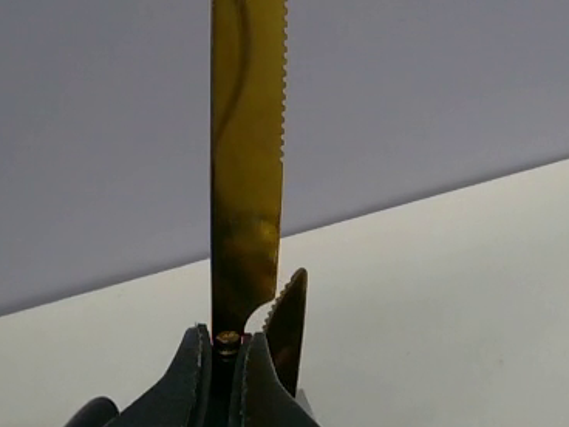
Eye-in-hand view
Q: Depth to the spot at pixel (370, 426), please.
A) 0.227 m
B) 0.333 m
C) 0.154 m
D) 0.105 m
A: B)
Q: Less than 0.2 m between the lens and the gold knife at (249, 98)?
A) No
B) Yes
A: B)
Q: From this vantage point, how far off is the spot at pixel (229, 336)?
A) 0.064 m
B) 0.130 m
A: B)
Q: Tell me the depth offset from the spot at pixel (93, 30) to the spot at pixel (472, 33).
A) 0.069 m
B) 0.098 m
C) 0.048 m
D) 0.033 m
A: A)
